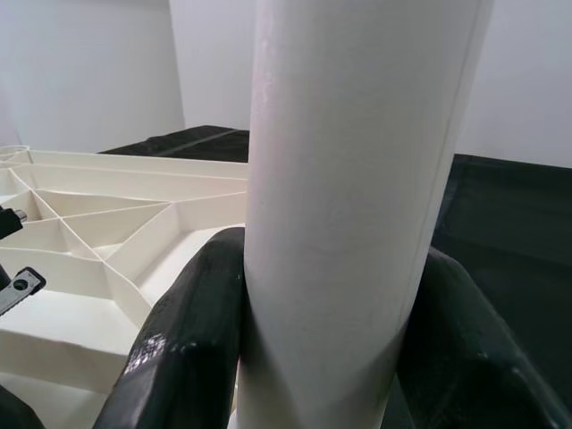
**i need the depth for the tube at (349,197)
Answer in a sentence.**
The camera is 5 cm from the tube at (349,197).

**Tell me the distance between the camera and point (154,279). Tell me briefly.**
Somewhere near 29 cm.

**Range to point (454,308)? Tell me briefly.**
Estimated at 6 cm.

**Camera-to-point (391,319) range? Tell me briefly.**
Close to 6 cm.

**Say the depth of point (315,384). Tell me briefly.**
7 cm or so.

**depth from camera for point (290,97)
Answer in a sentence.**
The camera is 6 cm from point (290,97).

